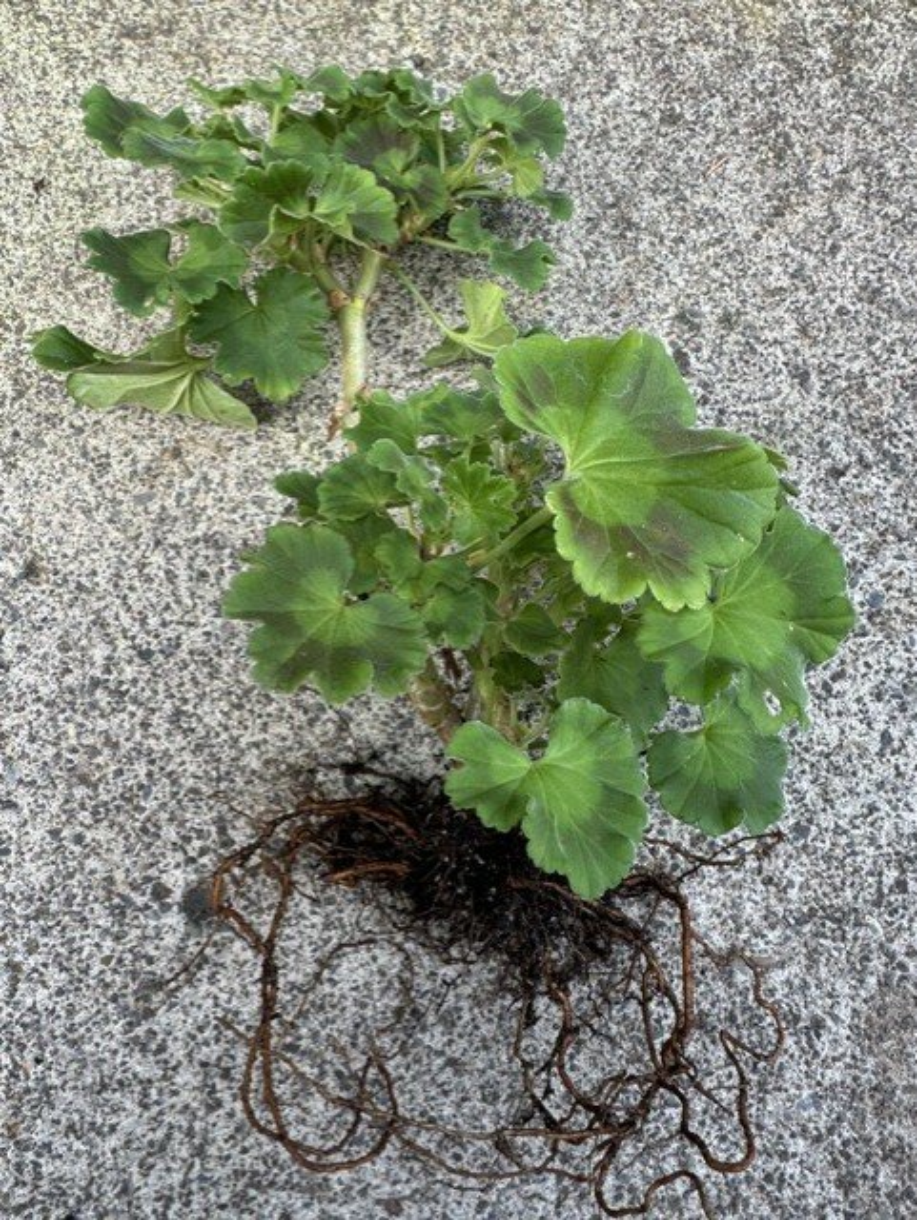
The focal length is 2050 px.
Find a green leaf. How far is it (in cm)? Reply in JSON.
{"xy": [637, 467], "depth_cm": 60.9}
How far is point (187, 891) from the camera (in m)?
0.716
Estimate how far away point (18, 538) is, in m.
0.756
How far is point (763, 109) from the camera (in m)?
0.851
